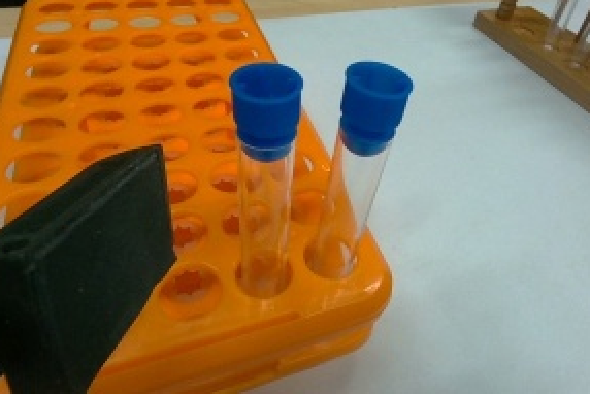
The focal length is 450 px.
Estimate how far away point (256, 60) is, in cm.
23.6
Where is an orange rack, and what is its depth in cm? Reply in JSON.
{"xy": [124, 58], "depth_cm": 22.2}
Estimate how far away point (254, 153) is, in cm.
10.6
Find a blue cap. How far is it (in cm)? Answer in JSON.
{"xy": [263, 83], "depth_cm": 10.3}
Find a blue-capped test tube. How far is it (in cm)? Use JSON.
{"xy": [378, 85], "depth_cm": 10.9}
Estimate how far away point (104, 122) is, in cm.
18.8
